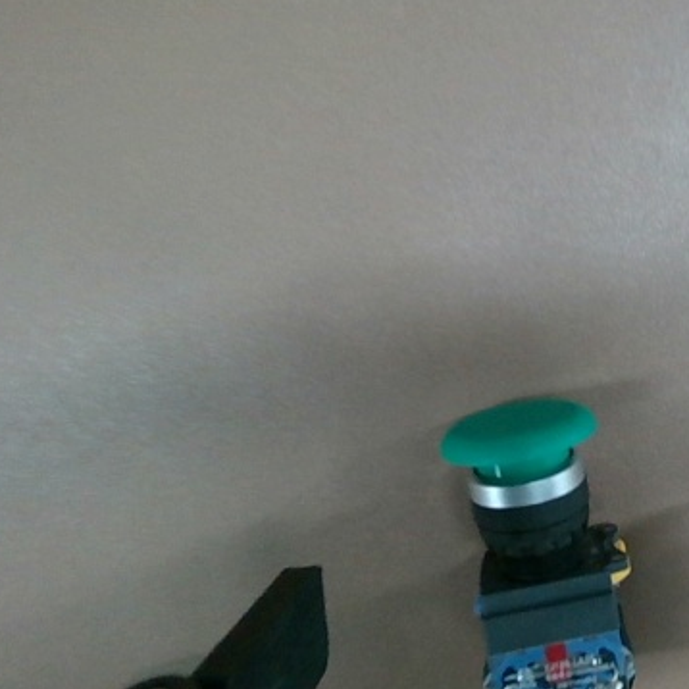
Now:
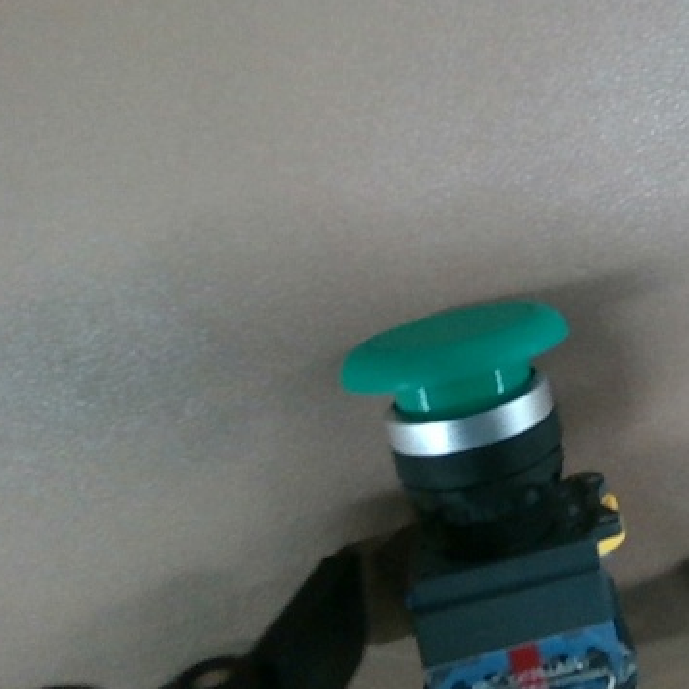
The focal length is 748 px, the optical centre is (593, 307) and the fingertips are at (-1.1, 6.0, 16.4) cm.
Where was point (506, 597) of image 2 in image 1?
[544, 609]
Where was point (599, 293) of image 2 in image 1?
[620, 394]
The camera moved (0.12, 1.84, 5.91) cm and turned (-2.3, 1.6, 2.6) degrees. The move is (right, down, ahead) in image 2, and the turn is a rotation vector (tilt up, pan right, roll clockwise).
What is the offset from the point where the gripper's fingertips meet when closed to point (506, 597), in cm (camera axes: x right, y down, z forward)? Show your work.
Match in image 1: (544, 609)
Lens distortion: small
Without the rotation = (544, 609) rotated by (2.3, -1.6, -2.6) degrees = (537, 578)
Shift in x = 537 − 506 = 31 px
Pixels from centre = 537 − 593 = -56 px
Depth = (focal length × move right − pixels from centre × move ahead) / shift = (748 × 0.12 − (-56) × 5.91) / 31 = (89.76 − (-330.96)) / 31 = 420.72 / 31 = 13.6 cm
Right of the camera = (x − centre x) × depth / focal length = (506 − 593) × 13.6 / 748 = -1.6 cm
Down from the camera = (y − centre y) × depth / focal length = (597 − 307) × 13.6 / 748 = 5.3 cm
Offset = (right, down, depth) − fingertips = (-1.6, 5.3, 13.6) − (-1.1, 6.0, 16.4) = (-0.5, -0.7, -2.8) cm
Would the fingertips close on that exact spot? maybe
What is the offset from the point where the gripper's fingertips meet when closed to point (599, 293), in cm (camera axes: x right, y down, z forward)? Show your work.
Match in image 1: (620, 394)
Lens distortion: small
Without the rotation = (620, 394) rotated by (2.3, -1.6, -2.6) degrees = (602, 363)
Shift in y = 363 − 293 = 70 px
Pixels from centre = 363 − 307 = 56 px
Depth = (focal length × move down − pixels from centre × move ahead) / shift = (748 × 1.84 − 56 × 5.91) / 70 = (1376.32 − 330.96) / 70 = 1045.36 / 70 = 14.9 cm
Right of the camera = (x − centre x) × depth / focal length = (599 − 593) × 14.9 / 748 = 0.1 cm
Down from the camera = (y − centre y) × depth / focal length = (293 − 307) × 14.9 / 748 = -0.3 cm
Offset = (right, down, depth) − fingertips = (0.1, -0.3, 14.9) − (-1.1, 6.0, 16.4) = (1.2, -6.3, -1.5) cm
Would the fingertips close on that exact spot? no
